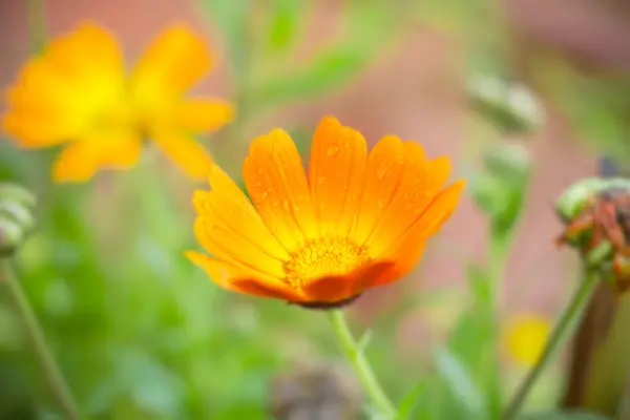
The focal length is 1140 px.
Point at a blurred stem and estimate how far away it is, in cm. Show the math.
Location: (360, 364)
Endpoints: (331, 311), (391, 418)
Size in the image = sqrt((391 - 331)^2 + (418 - 311)^2) = 123 px
Physical size: about 2.4 cm
Depth = focal length * physical size / size in the image = 1140 * 2.4 / 123 = 22.2 cm
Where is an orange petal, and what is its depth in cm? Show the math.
Location: (280, 189)
Endpoints: (263, 135), (298, 247)
Size in the image = sqrt((298 - 263)^2 + (247 - 135)^2) = 117 px
Physical size: about 2.1 cm
Depth = focal length * physical size / size in the image = 1140 * 2.1 / 117 = 20.5 cm
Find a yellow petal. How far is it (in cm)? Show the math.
Location: (96, 156)
Endpoints: (53, 170), (141, 142)
Size in the image = sqrt((141 - 53)^2 + (170 - 142)^2) = 92 px
Physical size: about 2.3 cm
Depth = focal length * physical size / size in the image = 1140 * 2.3 / 92 = 28.5 cm
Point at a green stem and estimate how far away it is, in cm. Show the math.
Location: (494, 314)
Endpoints: (491, 417), (498, 234)
Size in the image = sqrt((498 - 491)^2 + (417 - 234)^2) = 183 px
Physical size: about 4.7 cm
Depth = focal length * physical size / size in the image = 1140 * 4.7 / 183 = 29.3 cm
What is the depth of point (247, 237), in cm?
20.4
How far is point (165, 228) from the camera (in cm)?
36.2
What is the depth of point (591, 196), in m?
0.226
